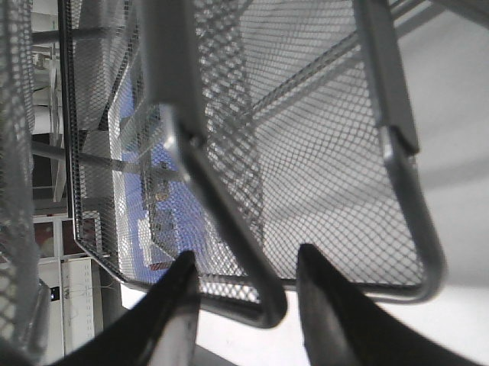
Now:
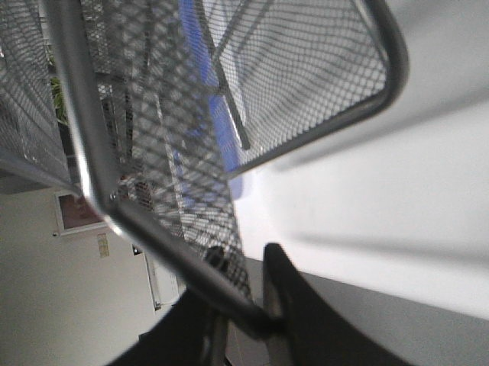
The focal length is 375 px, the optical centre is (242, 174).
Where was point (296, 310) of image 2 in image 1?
on the gripper
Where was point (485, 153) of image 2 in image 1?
out of view
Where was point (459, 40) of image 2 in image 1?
[473, 260]
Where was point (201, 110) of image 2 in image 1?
moved
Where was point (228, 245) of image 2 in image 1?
moved
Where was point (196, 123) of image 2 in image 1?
moved
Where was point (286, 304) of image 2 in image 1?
on the gripper
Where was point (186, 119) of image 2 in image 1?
moved
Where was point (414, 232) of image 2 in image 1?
out of view
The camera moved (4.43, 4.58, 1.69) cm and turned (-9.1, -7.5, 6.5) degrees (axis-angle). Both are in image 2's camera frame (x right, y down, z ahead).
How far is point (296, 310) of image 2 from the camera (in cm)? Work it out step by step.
Same point in image 1: it moves with the camera, so can't triangulate
Depth ~ 7.8 cm
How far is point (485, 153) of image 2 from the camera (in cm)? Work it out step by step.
Same point in image 1: out of view, so can't triangulate
Depth ~ 13.1 cm
